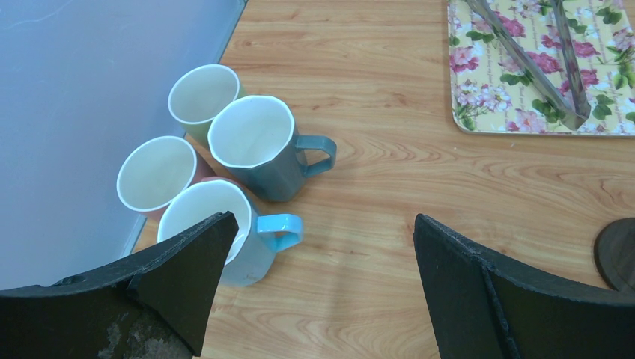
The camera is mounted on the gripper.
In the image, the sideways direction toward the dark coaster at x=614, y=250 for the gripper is right.
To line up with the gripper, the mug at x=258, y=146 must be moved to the right in this image.
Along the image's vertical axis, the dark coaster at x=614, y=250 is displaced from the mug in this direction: down.
